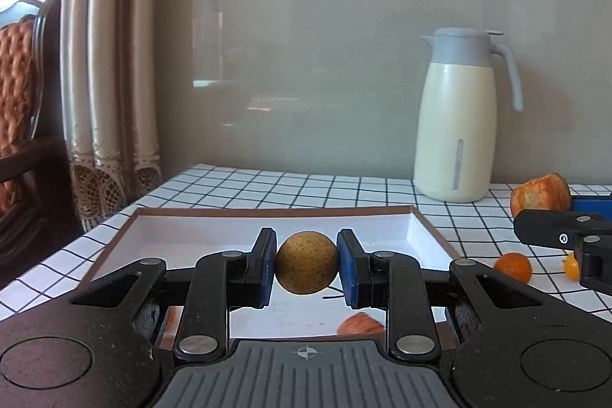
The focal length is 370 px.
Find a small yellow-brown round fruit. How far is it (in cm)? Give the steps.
Location: (306, 264)
Opposite edges: (306, 231), (306, 294)
Size in the image = 294 - 231 = 63 px
Actual size ≈ 2.3 cm
Distance from the camera = focal length * actual size / size in the image = 370 * 2.3 / 63 = 13.5 cm
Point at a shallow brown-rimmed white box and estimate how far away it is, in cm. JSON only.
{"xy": [179, 236], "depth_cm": 41.0}
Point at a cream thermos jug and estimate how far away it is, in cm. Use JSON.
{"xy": [457, 125], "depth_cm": 52.7}
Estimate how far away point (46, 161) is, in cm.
64.8
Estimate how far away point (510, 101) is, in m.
0.63
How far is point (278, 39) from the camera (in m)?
0.69
